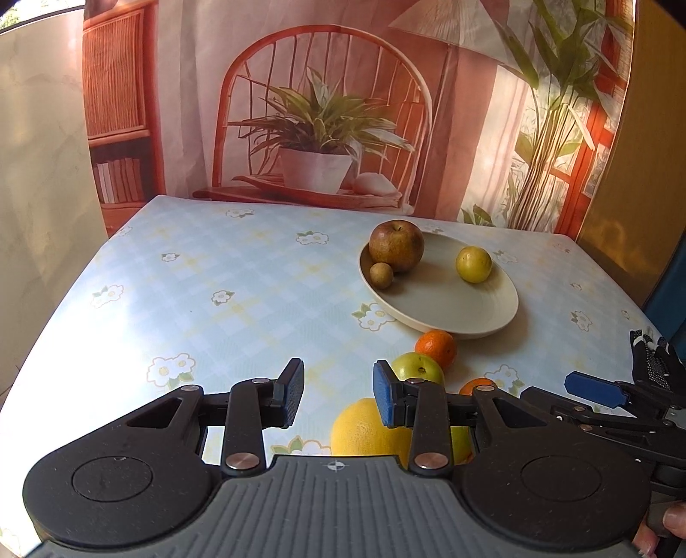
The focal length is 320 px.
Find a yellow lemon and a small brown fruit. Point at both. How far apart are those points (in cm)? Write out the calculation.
Yellow lemon: pixel (473, 265), depth ≈ 36.5 cm
Small brown fruit: pixel (380, 276), depth ≈ 34.6 cm
Offset across the image ≈ 11.9 cm
Depth offset = 36.5 - 34.6 = 1.9 cm
Distance = sqrt(offset across the image^2 + depth offset^2) = sqrt(11.9^2 + 1.9^2) = 12.1 cm
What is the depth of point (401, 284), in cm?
37.2
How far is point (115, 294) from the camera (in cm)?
31.0
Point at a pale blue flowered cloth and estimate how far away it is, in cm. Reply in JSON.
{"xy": [206, 274], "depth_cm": 35.7}
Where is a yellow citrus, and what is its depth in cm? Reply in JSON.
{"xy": [364, 429], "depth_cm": 18.0}
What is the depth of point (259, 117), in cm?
52.5
